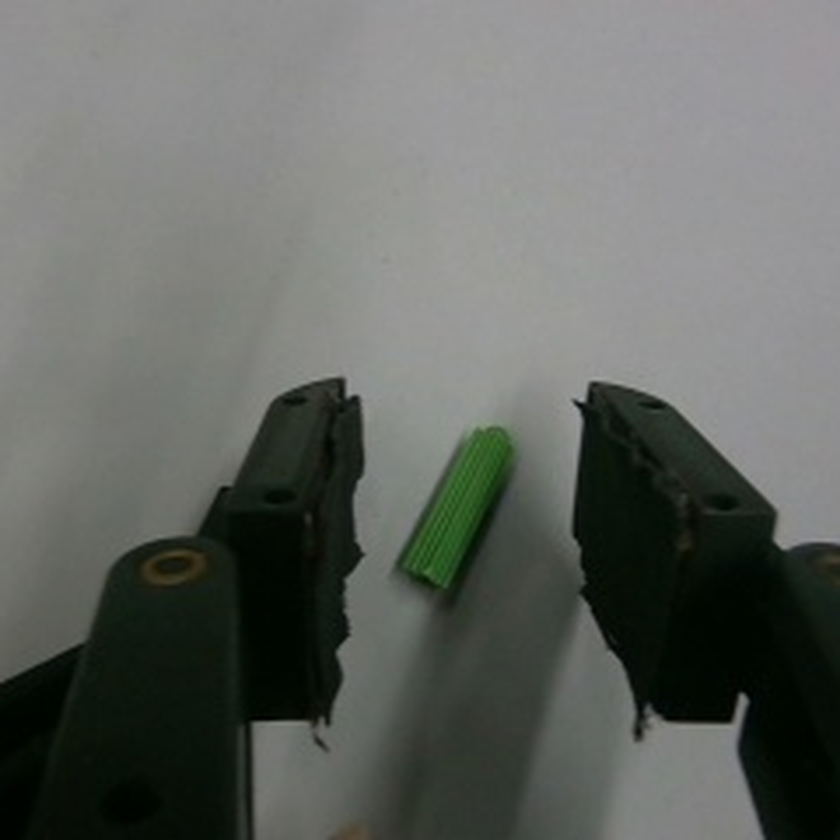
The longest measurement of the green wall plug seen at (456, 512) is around 2.6 cm.
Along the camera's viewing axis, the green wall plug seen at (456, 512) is 11.1 cm out.
